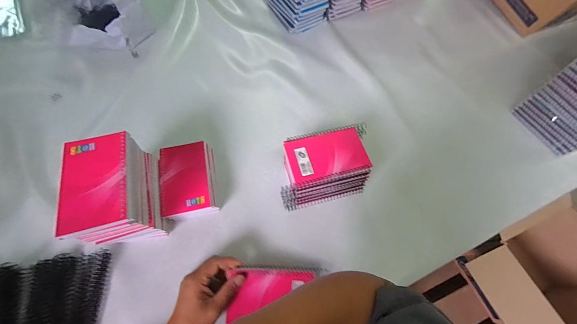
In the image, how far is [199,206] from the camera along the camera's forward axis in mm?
419

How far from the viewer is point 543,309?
0.72m

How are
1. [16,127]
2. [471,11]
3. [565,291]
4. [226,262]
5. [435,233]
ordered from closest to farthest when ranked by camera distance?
[226,262]
[435,233]
[16,127]
[471,11]
[565,291]

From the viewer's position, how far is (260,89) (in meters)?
0.58

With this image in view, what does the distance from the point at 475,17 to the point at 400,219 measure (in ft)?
2.16

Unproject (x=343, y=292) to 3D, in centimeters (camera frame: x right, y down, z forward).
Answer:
(5.1, 12.2, 23.5)

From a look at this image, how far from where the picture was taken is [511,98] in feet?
1.91

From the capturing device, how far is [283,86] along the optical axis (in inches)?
23.21

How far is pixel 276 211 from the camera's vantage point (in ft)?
1.51

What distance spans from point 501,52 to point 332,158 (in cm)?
59.7

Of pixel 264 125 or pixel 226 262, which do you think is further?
pixel 264 125

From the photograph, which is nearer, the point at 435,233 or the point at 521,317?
the point at 435,233

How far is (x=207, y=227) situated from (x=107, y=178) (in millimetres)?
177

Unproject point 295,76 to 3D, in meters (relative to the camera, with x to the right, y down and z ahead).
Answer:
(0.016, -0.203, 0.602)

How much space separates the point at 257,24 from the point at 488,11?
0.65 metres

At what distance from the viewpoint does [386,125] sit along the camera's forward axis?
0.53 metres

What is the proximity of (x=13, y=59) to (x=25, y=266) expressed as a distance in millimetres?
504

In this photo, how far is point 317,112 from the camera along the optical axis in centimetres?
56.1

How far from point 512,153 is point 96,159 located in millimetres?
721

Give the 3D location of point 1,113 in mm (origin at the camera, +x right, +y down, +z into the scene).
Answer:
(-629, -107, 553)

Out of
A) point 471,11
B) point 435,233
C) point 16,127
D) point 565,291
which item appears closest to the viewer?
point 435,233

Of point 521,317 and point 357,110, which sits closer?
point 357,110

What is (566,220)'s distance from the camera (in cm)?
85.2
